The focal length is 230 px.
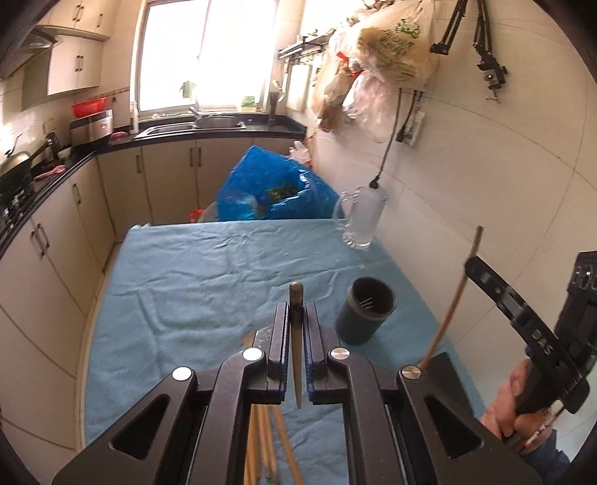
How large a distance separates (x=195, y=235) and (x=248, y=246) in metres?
0.144

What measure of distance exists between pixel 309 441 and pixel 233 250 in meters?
0.427

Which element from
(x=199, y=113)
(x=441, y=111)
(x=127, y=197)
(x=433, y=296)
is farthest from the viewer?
(x=199, y=113)

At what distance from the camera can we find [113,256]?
1.326 meters

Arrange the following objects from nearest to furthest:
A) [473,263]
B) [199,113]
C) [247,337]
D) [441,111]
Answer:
[473,263], [247,337], [441,111], [199,113]

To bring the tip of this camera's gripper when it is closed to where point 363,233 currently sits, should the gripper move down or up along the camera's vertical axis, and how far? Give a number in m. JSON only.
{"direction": "up", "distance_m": 0.078}

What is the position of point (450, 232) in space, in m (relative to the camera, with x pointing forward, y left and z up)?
(0.513, -0.412, 0.046)

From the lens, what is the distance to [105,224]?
48.01 inches

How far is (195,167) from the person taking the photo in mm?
1326

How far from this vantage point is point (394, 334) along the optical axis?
406 millimetres

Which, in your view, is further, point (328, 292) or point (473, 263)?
point (328, 292)

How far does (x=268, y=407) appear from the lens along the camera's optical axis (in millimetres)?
272

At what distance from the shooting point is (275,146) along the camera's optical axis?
1.404 metres

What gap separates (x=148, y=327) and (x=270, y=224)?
0.412 metres

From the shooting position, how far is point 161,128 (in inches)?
50.99

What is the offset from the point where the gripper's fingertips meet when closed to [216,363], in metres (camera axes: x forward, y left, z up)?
(0.182, 0.124, -0.145)

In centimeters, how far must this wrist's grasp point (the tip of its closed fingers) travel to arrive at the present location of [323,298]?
33.7

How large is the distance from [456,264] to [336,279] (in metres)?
0.335

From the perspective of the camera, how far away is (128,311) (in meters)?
0.339

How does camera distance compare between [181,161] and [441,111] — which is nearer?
[441,111]

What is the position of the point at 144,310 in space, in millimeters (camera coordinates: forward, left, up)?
(351, 286, -115)

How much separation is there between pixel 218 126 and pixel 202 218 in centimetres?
84.6

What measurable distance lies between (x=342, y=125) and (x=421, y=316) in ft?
2.957

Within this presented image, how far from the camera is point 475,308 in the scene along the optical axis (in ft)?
1.423

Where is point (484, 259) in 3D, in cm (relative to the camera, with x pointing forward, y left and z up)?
(41.0, -44.9, -2.2)

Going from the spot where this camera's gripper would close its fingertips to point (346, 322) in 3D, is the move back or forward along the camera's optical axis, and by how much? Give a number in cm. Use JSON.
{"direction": "forward", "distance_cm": 23.3}
